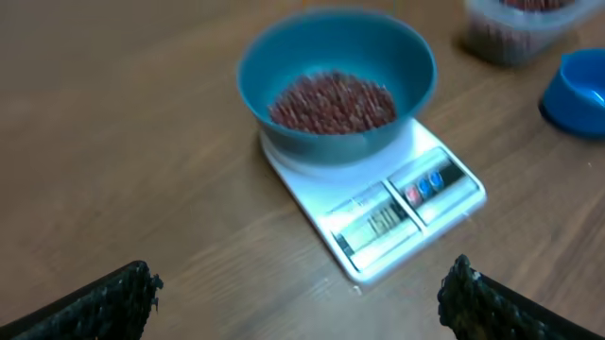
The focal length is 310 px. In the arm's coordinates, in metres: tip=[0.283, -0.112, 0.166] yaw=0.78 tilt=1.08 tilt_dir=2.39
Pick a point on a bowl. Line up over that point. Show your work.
Bowl: pixel (572, 107)
Where the gripper would land: below the picture
Offset right in the picture ≈ 0.263 m
Offset up in the picture ≈ 0.204 m
Picture right, in the arm's axes = (cos(yaw), sin(yaw)) = (cos(0.78), sin(0.78)) = (0.711, 0.703)
Picture up, in the arm's axes = (-sin(yaw), cos(yaw)) = (-0.703, 0.711)
Move = offset right × picture right + offset up × picture up = 0.263 × (0.711, 0.703) + 0.204 × (-0.703, 0.711) = (0.044, 0.330) m
New position = tip + move = (0.283, -0.112) + (0.044, 0.330) = (0.327, 0.218) m
Distance to move = √(0.044² + 0.330²) = 0.333 m
Lined up before moving (within 0.02 m)? 0.333 ≥ 0.02, so no
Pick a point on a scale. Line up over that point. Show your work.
Scale: pixel (381, 203)
Where the gripper would land: below the picture
Offset right in the picture ≈ 0.059 m
Offset up in the picture ≈ 0.109 m
Picture right, in the arm's axes = (cos(yaw), sin(yaw)) = (cos(0.78), sin(0.78)) = (0.711, 0.703)
Picture up, in the arm's axes = (-sin(yaw), cos(yaw)) = (-0.703, 0.711)
Move = offset right × picture right + offset up × picture up = 0.059 × (0.711, 0.703) + 0.109 × (-0.703, 0.711) = (-0.035, 0.119) m
New position = tip + move = (0.283, -0.112) + (-0.035, 0.119) = (0.248, 0.007) m
Distance to move = √((-0.035)² + 0.119²) = 0.124 m
Lined up before moving (within 0.02 m)? 0.124 ≥ 0.02, so no
